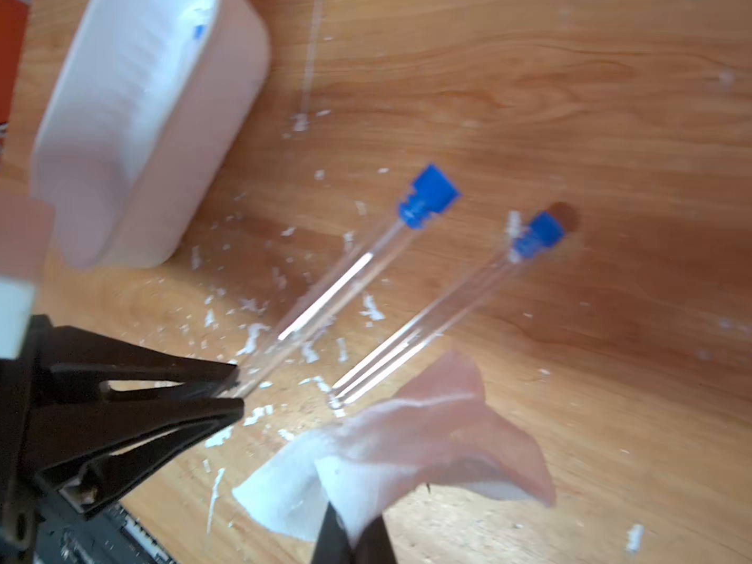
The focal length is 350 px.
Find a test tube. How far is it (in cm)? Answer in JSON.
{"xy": [556, 222], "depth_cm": 17.1}
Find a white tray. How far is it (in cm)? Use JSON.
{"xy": [162, 75], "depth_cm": 34.8}
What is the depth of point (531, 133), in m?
0.192
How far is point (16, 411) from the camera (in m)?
0.126
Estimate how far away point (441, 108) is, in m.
0.217
